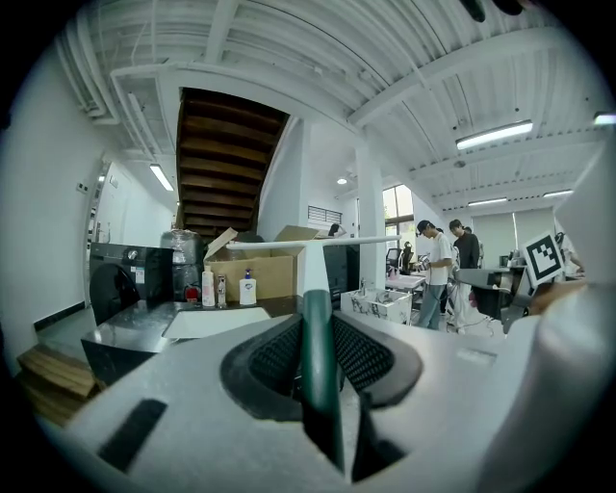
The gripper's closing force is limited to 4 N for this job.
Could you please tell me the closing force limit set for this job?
4 N
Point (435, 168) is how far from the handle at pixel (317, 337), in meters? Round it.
3.5
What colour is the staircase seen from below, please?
Dark brown
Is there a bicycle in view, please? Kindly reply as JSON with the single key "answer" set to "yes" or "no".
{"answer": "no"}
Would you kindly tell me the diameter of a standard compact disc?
12 cm
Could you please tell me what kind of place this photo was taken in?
An indoor workspace
